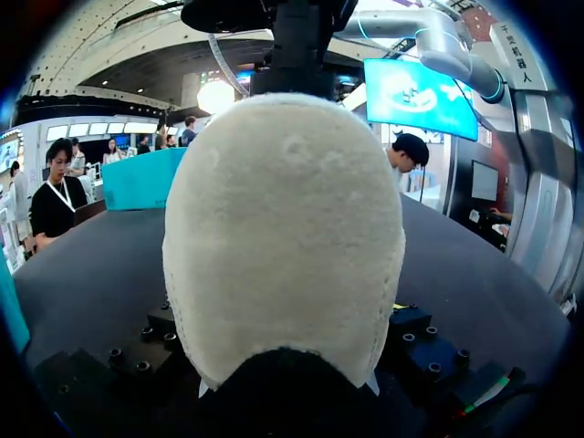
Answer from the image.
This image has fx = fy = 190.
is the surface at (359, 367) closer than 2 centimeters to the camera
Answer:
nope
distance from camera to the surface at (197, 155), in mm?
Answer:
Around 40 millimeters.
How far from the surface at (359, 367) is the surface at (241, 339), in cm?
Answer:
The distance is about 3.6 centimeters.
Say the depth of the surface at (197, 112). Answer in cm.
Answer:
The camera is 482.8 centimeters from the surface at (197, 112).
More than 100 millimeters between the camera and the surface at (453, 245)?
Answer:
yep
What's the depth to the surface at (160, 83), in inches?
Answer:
Looks like 158.6 inches.
